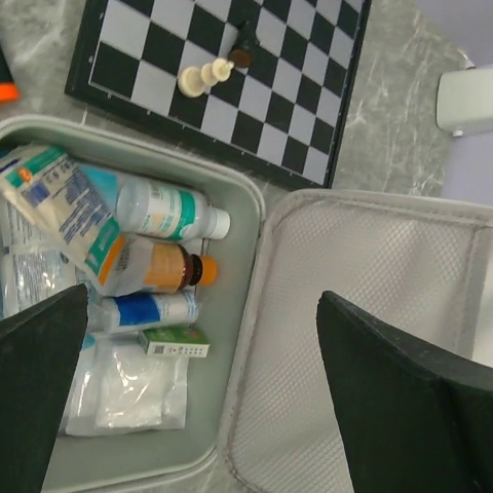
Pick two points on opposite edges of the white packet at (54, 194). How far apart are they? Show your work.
True span: about 10.0 cm
Opposite edges: (12, 152), (117, 258)
Span in pixels = sqrt((117 - 12)^2 + (258 - 152)^2) = 149 px
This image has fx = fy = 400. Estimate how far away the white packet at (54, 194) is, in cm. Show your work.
Distance = focal length * true span / span in pixels = 400 * 10.0 / 149 = 26.8 cm
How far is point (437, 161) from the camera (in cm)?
66.1
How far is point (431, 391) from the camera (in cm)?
6.9
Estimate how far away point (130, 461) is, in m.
0.33
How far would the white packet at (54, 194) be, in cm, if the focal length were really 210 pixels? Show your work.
Distance = focal length * true span / span in pixels = 210 * 10.0 / 149 = 14.1 cm
